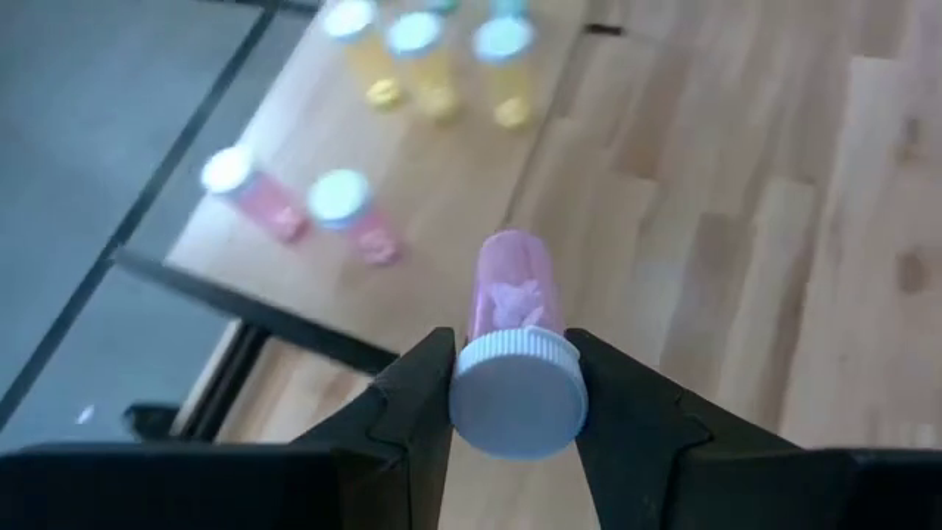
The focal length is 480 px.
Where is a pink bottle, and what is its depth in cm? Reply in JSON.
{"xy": [233, 178], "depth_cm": 22.9}
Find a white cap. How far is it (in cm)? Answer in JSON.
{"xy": [518, 398], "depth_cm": 8.6}
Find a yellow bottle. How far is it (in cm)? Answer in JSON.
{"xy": [348, 24], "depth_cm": 25.5}
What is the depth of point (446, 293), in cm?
25.5
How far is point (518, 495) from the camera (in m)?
0.348
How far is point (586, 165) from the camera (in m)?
0.434
